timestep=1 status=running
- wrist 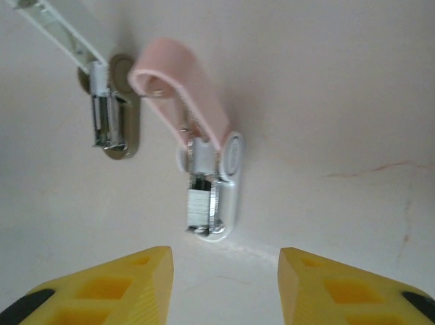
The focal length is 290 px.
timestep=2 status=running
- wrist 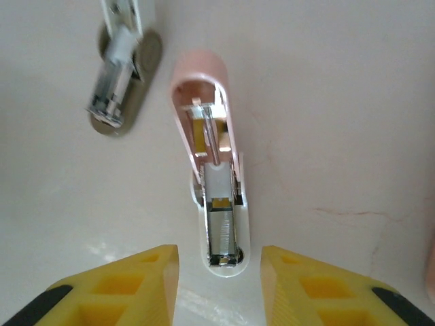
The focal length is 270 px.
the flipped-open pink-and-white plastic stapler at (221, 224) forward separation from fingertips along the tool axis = 0.039 meters.
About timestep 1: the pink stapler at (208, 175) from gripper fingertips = 0.058 meters.
